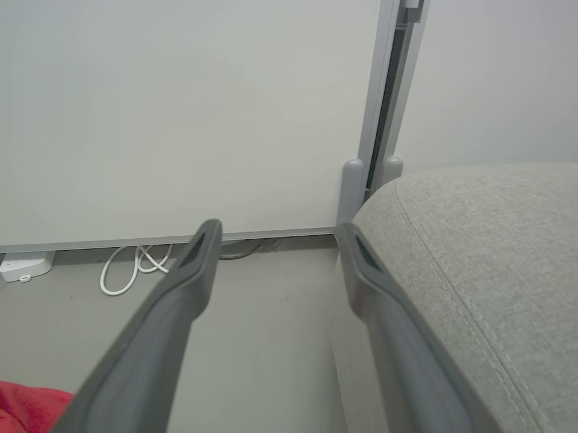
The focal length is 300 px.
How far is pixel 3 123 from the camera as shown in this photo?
1.462 ft

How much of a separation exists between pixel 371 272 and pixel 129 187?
56.0 cm

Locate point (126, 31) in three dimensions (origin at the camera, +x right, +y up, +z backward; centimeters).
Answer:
(-23.0, 26.2, -40.1)

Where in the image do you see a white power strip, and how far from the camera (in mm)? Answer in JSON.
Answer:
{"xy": [26, 264], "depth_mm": 604}

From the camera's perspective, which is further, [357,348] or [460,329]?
[357,348]

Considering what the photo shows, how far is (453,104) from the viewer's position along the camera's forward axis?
52.1 cm

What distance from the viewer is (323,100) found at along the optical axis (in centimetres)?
49.1

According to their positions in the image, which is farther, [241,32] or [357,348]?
[241,32]

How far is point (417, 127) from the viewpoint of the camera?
54.3 centimetres

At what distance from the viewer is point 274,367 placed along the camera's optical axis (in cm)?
47.8

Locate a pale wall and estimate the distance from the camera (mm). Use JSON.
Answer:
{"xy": [139, 120], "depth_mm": 472}

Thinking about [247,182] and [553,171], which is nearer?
[553,171]

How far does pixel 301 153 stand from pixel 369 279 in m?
0.482

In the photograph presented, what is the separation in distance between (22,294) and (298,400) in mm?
591

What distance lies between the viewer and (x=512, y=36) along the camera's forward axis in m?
0.463

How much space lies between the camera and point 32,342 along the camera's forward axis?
49.3 cm

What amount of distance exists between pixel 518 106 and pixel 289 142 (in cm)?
42.6

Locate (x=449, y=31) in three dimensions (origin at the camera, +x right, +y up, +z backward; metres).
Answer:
(0.250, 0.289, -0.451)

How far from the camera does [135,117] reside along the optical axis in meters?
0.468
